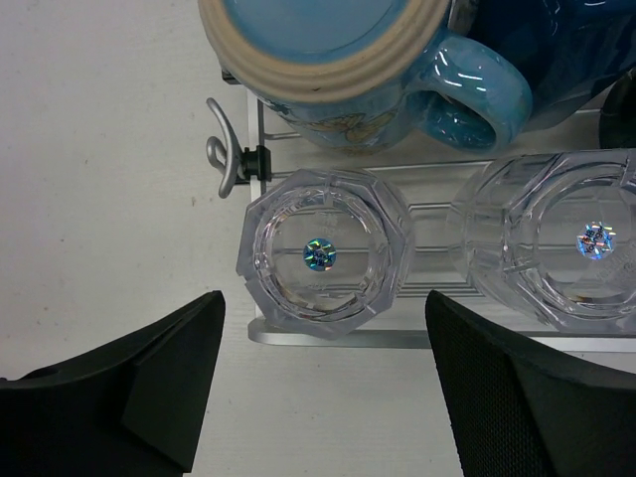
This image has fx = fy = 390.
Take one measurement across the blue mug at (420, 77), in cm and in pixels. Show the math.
True size ≈ 9.5 cm
Edge pixels: (237, 77), (523, 77)
Size in the image = 523 - 237 = 286 px
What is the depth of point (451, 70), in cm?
12.6
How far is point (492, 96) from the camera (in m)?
0.128
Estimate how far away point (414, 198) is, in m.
0.271
